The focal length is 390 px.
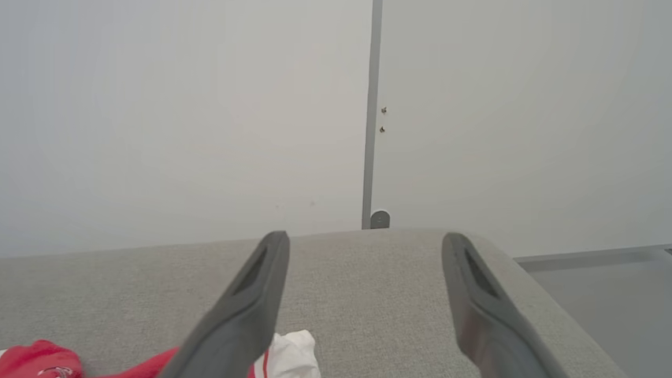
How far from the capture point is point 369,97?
0.672m

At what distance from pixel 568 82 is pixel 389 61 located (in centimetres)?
39.1

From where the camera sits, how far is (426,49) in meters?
0.686

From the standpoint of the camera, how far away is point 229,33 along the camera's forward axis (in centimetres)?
58.4

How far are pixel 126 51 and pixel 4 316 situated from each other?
14.62 inches

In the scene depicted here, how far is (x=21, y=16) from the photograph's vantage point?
1.715ft

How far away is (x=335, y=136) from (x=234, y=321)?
0.627 metres

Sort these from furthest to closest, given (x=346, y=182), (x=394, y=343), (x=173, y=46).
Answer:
(x=346, y=182)
(x=173, y=46)
(x=394, y=343)

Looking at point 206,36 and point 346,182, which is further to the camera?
point 346,182

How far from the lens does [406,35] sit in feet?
2.196

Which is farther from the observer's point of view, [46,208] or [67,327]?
[46,208]

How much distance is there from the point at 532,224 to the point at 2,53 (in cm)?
104.8

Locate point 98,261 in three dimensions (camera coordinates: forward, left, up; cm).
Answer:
(48.2, 28.3, -8.7)

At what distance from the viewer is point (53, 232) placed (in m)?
0.670

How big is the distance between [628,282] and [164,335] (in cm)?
117.9

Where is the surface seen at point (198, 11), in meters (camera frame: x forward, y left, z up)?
(0.563, 0.199, 0.257)

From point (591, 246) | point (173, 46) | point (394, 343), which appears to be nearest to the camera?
point (394, 343)

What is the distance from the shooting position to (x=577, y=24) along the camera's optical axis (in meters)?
0.711

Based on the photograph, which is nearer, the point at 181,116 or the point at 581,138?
the point at 181,116

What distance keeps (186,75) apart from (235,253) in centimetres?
29.4

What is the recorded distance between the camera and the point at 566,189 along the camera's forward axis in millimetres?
892

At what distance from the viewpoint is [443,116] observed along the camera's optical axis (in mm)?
756

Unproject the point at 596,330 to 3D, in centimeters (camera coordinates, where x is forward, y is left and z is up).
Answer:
(87.8, -60.9, -33.2)
